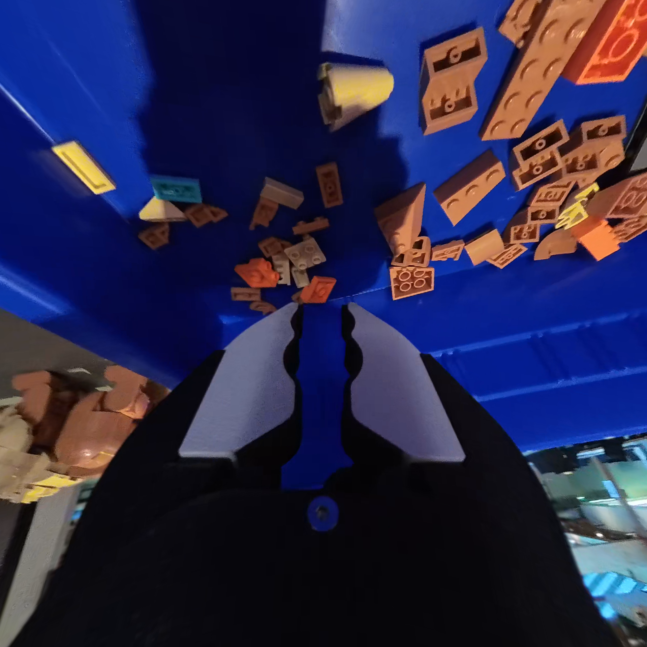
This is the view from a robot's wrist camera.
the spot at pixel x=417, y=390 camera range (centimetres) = 8.1
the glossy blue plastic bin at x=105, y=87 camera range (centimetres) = 7.9
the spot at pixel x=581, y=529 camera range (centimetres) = 461.8
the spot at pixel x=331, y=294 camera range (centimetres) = 16.9
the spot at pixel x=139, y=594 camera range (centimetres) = 4.0
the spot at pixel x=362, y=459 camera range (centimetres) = 7.4
